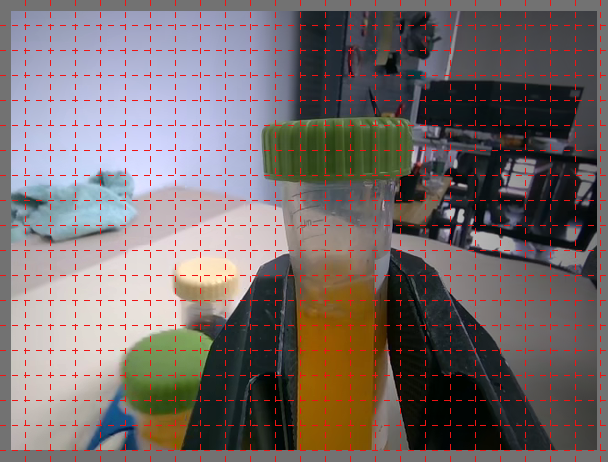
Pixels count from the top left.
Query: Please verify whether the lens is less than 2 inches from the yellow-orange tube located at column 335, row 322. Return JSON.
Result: {"result": false}
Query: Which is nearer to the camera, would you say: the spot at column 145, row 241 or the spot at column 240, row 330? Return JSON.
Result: {"result": "spot at column 240, row 330"}
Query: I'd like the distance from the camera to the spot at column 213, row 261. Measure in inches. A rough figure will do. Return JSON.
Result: {"result_in": 8}
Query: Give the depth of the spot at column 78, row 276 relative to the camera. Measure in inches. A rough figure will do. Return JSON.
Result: {"result_in": 16}
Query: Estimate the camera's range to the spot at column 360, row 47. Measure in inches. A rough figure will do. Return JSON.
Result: {"result_in": 41}
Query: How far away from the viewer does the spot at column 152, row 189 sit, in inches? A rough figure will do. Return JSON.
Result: {"result_in": 30}
